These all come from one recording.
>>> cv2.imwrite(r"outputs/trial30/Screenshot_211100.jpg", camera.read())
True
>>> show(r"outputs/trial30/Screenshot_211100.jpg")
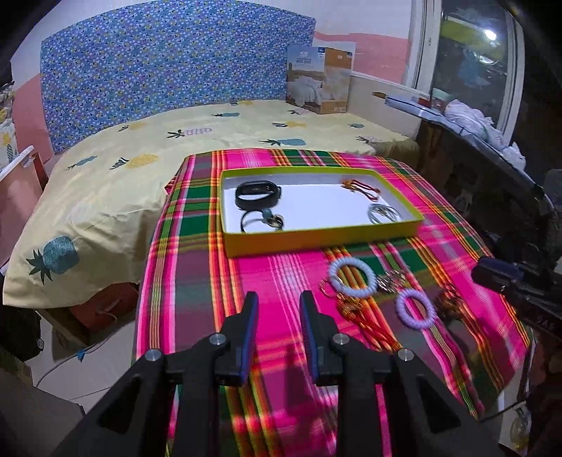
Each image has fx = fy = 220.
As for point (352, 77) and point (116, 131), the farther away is point (352, 77).
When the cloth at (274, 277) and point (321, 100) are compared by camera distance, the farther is point (321, 100).
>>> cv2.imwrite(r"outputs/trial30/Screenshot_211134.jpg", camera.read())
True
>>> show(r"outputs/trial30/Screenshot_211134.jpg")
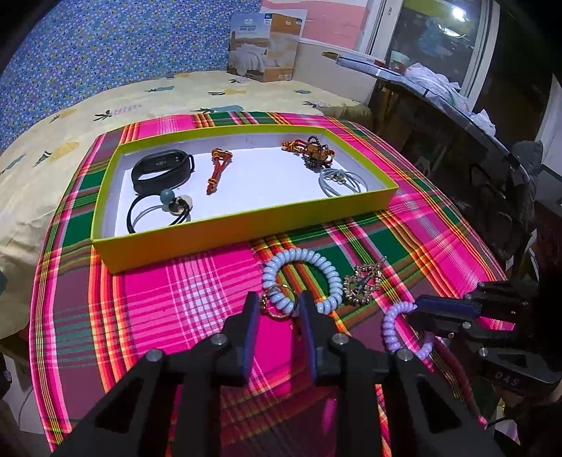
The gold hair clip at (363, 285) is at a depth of 149 millimetres.
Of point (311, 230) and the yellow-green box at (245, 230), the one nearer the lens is the yellow-green box at (245, 230).
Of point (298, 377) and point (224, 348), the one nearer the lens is point (224, 348).
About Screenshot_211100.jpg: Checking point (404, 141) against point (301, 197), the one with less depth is point (301, 197).
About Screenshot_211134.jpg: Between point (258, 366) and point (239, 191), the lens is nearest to point (258, 366).
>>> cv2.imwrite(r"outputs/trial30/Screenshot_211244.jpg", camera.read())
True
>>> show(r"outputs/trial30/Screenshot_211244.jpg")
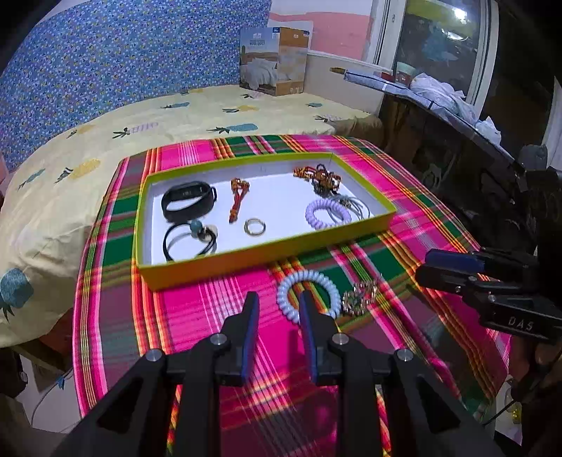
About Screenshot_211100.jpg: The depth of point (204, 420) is 40 millimetres.
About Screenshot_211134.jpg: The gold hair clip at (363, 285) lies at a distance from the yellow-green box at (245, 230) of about 94 millimetres.
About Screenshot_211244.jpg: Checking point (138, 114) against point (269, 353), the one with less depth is point (269, 353).
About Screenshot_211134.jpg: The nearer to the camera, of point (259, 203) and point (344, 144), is point (259, 203).
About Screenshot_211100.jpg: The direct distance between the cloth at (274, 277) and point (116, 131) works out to 1260 millimetres.
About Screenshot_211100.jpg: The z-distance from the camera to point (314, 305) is 103 millimetres.
